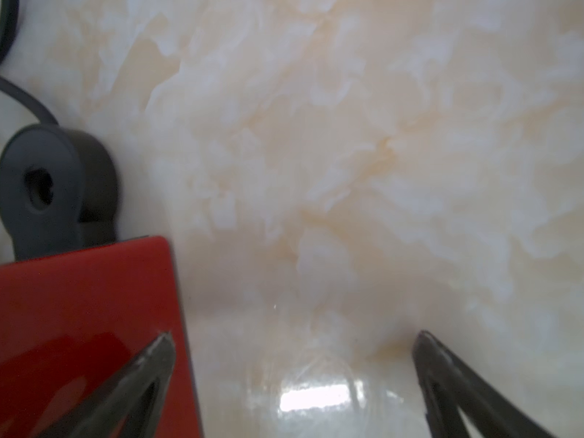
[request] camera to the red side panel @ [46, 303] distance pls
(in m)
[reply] 0.080
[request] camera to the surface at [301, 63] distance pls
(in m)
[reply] 0.105
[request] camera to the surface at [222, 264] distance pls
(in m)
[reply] 0.119
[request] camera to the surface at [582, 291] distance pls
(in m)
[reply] 0.087
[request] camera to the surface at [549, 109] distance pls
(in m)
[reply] 0.086
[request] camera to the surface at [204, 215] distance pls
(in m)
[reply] 0.120
